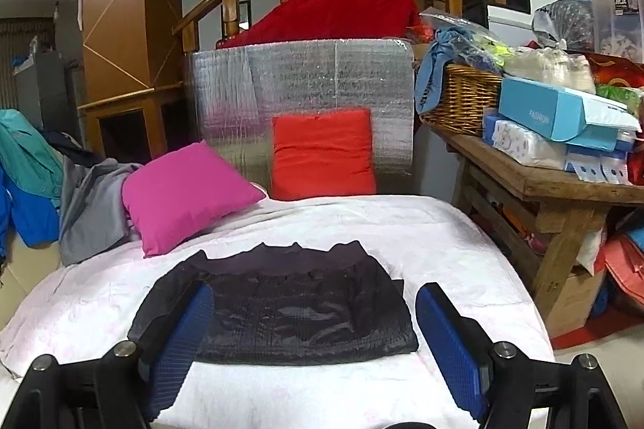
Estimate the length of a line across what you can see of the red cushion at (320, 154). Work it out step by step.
Actual size ≈ 39.4 cm
Opposite edges: (272, 158), (371, 151)
Apparent size = √((371 - 272)² + (158 - 151)²) = 99 px
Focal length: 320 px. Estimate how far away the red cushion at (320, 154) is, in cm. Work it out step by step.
Distance = focal length × actual size / apparent size = 320 × 39.4 / 99 = 127.4 cm
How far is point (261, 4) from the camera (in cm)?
407.8
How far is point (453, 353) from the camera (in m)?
0.08
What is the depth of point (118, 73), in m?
1.09
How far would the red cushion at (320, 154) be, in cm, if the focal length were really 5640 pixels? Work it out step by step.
Distance = focal length × actual size / apparent size = 5640 × 39.4 / 99 = 2244.6 cm
